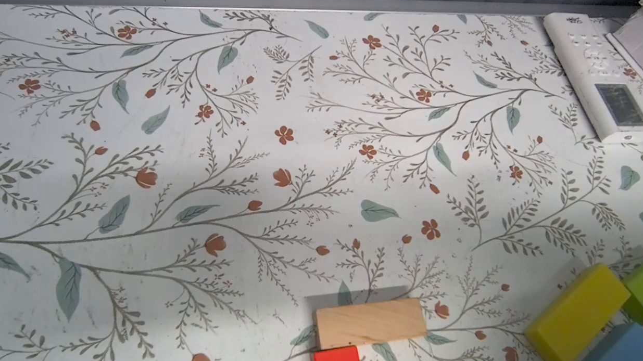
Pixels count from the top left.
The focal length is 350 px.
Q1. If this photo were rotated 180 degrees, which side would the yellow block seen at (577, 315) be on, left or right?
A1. left

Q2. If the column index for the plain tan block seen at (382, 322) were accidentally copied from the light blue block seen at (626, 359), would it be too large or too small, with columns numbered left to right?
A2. too large

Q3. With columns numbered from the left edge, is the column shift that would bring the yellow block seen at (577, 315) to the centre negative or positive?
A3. negative

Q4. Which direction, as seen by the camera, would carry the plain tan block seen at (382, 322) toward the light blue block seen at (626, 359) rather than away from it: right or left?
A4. right

